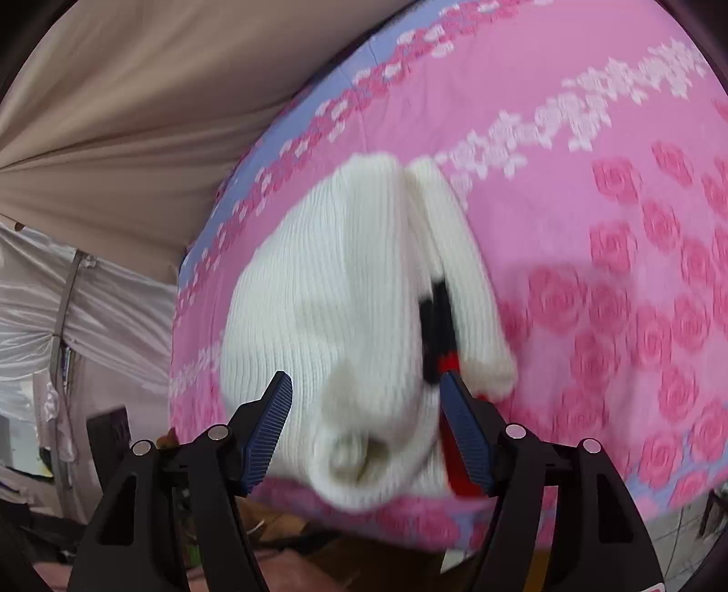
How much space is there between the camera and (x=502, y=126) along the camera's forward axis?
0.177m

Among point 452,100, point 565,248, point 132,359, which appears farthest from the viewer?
point 132,359

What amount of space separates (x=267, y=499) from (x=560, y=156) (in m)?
0.471

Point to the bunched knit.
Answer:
(341, 296)

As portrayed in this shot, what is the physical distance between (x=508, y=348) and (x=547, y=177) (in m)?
0.121

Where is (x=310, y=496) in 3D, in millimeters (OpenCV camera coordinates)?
(-56, 192, 237)

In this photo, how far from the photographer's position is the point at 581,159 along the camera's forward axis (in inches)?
5.12

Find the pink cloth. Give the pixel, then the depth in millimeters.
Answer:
[592,205], 125 millimeters

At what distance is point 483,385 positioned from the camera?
0.136m

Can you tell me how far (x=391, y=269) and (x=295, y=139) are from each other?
0.453 m

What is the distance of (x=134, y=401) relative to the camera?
2.103 feet

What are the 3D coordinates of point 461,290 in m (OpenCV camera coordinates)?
(0.055, -0.010, 0.154)

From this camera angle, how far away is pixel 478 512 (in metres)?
0.132

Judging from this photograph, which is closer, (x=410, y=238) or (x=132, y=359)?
(x=410, y=238)

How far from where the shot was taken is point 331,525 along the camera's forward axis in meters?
0.209

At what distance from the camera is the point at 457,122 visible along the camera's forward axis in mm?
213

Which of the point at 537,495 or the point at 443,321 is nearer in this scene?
the point at 537,495

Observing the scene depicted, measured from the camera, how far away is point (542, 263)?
5.73 inches

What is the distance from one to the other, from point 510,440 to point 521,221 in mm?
145
